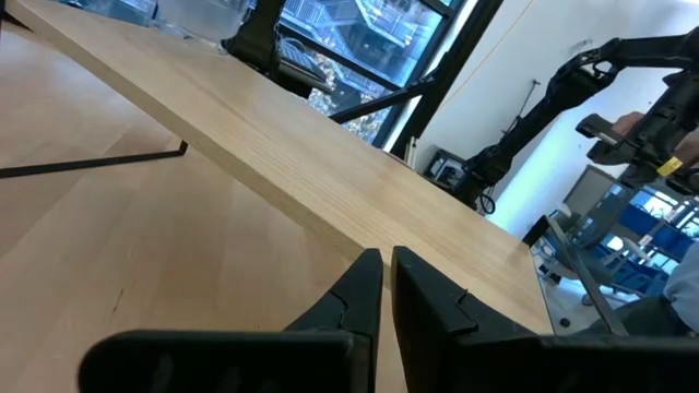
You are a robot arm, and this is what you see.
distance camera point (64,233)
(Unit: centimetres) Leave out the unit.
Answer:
27.6
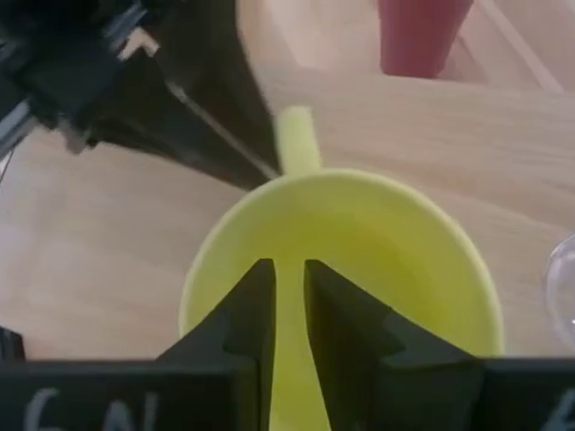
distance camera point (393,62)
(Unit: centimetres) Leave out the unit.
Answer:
36.0
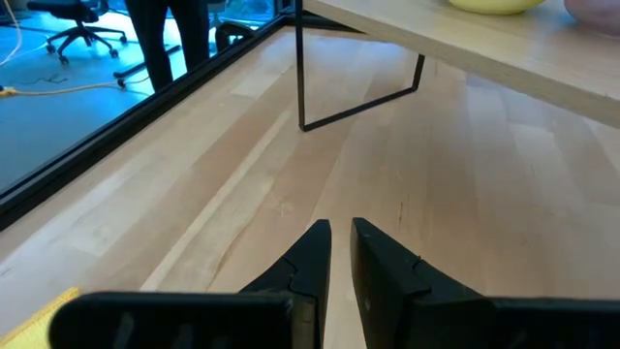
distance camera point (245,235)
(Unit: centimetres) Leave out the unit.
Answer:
26.7
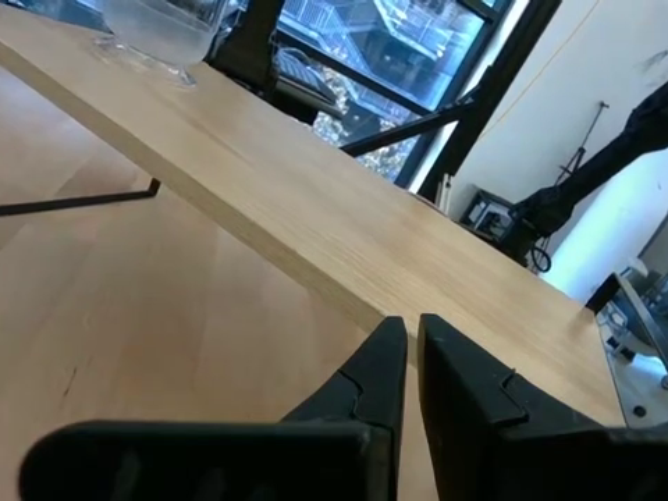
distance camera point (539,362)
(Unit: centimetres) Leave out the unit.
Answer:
20.6
